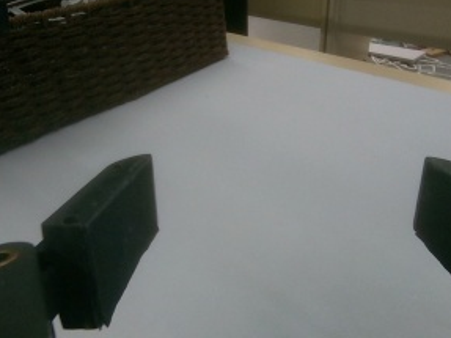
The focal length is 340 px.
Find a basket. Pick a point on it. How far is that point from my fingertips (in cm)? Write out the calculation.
Where the fingertips would meet: pixel (281, 175), depth ~ 11.2 cm
Basket: pixel (82, 57), depth ~ 36.8 cm
Forward = object depth - fingertip depth = 36.8 - 11.2 = 25.6 cm
Right of the fingertips ~ -19.4 cm
Down from the fingertips ~ -10.9 cm
Straight-line distance = sqrt(forward**2 + right**2 + down**2) = sqrt(25.6**2 + (-19.4)**2 + (-10.9)**2) = 33.9 cm
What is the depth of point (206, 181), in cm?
29.5
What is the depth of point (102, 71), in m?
0.389
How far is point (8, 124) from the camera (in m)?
0.335
